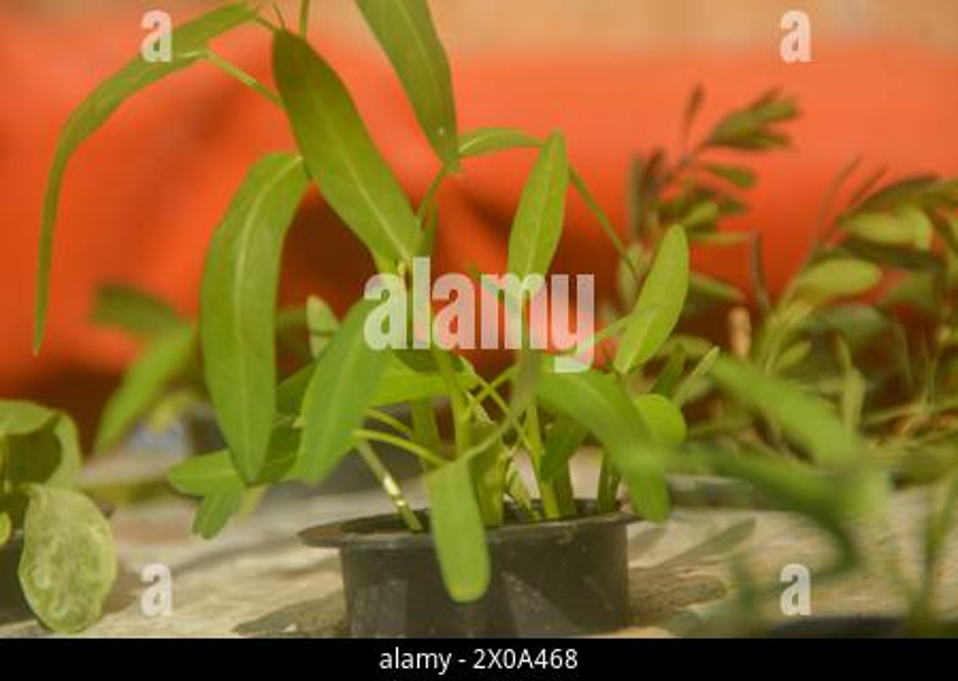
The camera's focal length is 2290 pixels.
Input: What is the depth value of the black plastic pot @ [514, 596]?
(a) 409 millimeters (b) 274 millimeters (c) 611 millimeters (d) 912 millimeters
Output: a
Input: How much is the distance from the black plastic pot @ [514, 596] to the plant stem @ [537, 464]?
Output: 24 millimeters
Input: Please compute the straight-line distance between the pot rim @ [422, 539] and the green leaf @ [248, 305].
(a) 261 millimeters (b) 120 millimeters (c) 55 millimeters (d) 25 millimeters
Output: c
Input: How far from the spot at pixel [405, 586] is the spot at pixel [580, 386]?
(a) 56 millimeters (b) 39 millimeters
Output: a
Input: If I'm looking through this camera, how far away is the plant stem @ [537, 464]?
(a) 190 millimeters (b) 414 millimeters
Output: b
